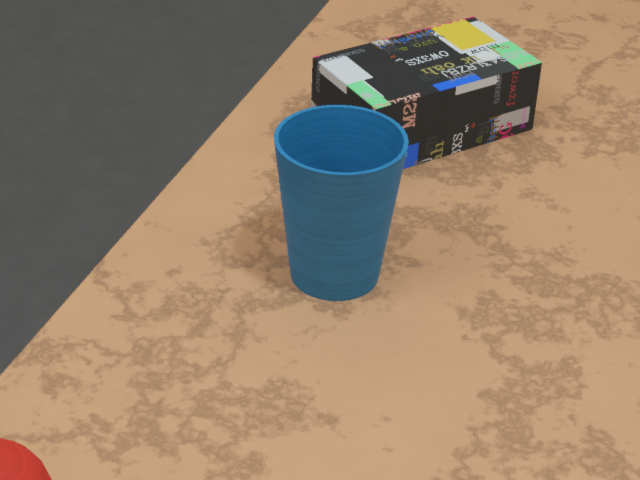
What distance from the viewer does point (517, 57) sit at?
1.114 m

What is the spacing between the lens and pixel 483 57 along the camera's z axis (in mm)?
1112

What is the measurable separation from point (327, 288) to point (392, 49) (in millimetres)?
264

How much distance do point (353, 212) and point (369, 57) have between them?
247 millimetres

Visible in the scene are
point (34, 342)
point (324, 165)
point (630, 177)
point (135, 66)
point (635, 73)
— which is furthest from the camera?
point (135, 66)

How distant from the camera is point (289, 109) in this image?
1.162 metres

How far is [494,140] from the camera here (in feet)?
3.703

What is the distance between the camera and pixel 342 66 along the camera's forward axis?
1.092m

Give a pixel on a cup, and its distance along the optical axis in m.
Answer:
(338, 204), 0.890 m

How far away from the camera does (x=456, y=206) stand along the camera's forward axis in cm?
105.0

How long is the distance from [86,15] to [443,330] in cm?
220.9

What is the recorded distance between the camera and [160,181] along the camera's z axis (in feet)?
8.063

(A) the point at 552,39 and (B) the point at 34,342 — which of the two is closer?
(B) the point at 34,342

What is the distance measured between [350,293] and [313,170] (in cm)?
11.0

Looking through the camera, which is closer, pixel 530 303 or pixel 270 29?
pixel 530 303

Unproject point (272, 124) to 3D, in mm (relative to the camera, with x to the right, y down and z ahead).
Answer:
(-39, -96, 1141)

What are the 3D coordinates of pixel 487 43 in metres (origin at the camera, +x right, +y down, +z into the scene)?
(0.138, -0.162, 1.133)

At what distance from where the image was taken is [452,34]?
114.4 cm
